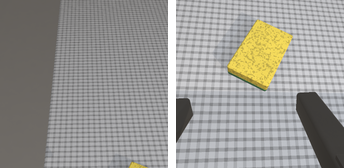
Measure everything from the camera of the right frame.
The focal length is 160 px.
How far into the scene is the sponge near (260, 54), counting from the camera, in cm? 26.6 cm from the camera.
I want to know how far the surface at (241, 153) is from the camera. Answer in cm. The camera is 23.3 cm from the surface at (241, 153).
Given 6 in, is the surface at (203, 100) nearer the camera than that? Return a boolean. False
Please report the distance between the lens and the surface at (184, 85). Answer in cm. Estimated at 25.8 cm.
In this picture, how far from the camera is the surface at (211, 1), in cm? Around 32.7 cm.
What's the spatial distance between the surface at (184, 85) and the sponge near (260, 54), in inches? They're about 5.2 in apart.
